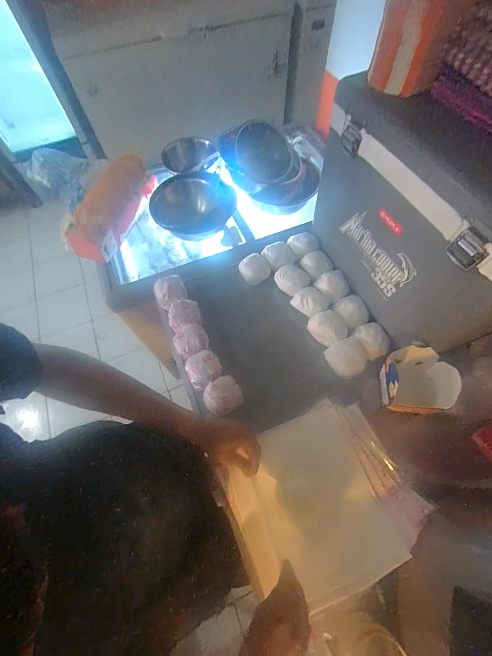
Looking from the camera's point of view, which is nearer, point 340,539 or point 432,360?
point 340,539

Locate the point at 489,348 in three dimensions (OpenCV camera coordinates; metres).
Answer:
(0.524, 0.044, 0.595)

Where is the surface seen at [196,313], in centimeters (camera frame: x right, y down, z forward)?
(-12.4, -3.7, 69.2)

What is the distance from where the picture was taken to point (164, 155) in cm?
111.6

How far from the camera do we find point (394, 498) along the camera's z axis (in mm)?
514

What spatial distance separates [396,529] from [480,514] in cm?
15.9

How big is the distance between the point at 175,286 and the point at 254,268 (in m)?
0.221

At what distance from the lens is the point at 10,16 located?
121.0 cm

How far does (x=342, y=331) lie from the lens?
0.675 meters

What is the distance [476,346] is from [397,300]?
19.6 centimetres

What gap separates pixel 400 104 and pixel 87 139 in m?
2.094

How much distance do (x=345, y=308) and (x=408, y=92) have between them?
16.59 inches

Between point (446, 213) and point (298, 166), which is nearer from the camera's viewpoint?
point (446, 213)

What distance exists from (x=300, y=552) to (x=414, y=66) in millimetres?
838

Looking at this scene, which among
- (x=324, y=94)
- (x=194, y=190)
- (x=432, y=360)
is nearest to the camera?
(x=432, y=360)

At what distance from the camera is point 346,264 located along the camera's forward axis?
32.58 inches

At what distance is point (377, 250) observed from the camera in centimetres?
58.7

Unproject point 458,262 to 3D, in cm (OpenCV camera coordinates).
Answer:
(31.6, -9.7, 41.0)

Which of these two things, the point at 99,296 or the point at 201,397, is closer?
the point at 201,397

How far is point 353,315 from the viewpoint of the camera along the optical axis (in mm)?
694

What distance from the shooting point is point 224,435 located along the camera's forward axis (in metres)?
0.547

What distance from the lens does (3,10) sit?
3.871ft

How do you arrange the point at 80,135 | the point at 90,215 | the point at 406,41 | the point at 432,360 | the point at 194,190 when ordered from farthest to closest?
1. the point at 80,135
2. the point at 194,190
3. the point at 90,215
4. the point at 432,360
5. the point at 406,41
